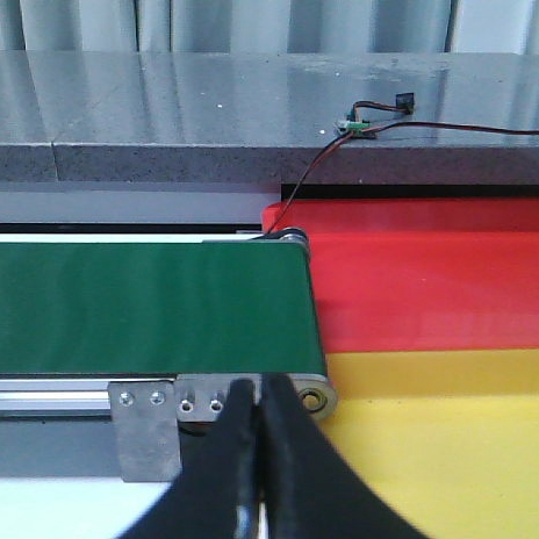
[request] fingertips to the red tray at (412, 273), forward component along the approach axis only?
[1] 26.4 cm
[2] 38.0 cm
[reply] 2
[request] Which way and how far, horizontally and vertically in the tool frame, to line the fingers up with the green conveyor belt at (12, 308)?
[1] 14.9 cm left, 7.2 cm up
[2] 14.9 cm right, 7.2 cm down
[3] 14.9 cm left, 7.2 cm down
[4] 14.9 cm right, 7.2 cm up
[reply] 3
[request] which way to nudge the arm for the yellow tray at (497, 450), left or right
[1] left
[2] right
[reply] 2
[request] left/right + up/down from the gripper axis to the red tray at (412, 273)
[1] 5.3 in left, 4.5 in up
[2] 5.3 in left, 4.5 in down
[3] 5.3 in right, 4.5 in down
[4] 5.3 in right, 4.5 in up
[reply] 3
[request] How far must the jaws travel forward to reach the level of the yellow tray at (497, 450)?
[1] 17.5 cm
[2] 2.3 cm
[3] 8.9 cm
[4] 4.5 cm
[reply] 1
